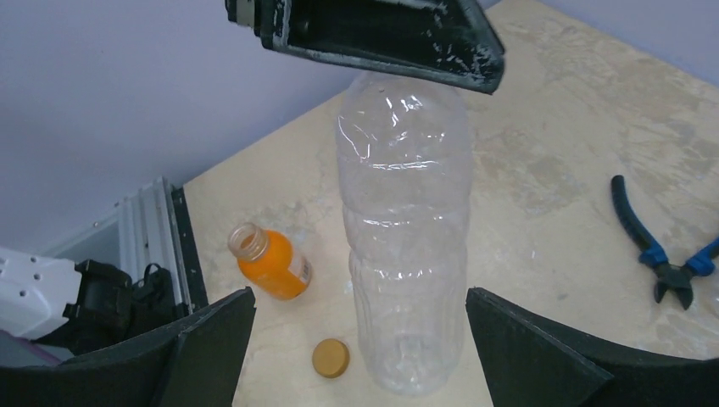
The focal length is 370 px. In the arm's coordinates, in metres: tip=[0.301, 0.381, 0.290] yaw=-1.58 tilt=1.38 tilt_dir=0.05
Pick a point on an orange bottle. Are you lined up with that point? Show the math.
Orange bottle: pixel (273, 264)
Spot straight below the gripper: (437, 405)
Gap right in the image ≈ -0.154 m
Gap up in the image ≈ 0.134 m
Image right, in the arm's axes = (cos(yaw), sin(yaw)) = (cos(-1.58), sin(-1.58)) = (-0.009, -1.000)
Image up, in the arm's axes = (-sin(yaw), cos(yaw)) = (1.000, -0.009)
Move = gap right · image right + gap up · image up = -0.154 · (-0.009, -1.000) + 0.134 · (1.000, -0.009) = (0.135, 0.153) m
Goal = tip + move = (0.301, 0.381) + (0.135, 0.153) = (0.436, 0.534) m
Length of the move = √(0.135² + 0.153²) = 0.204 m
Lined up (within 0.02 m)? 0.204 ≥ 0.02, so no
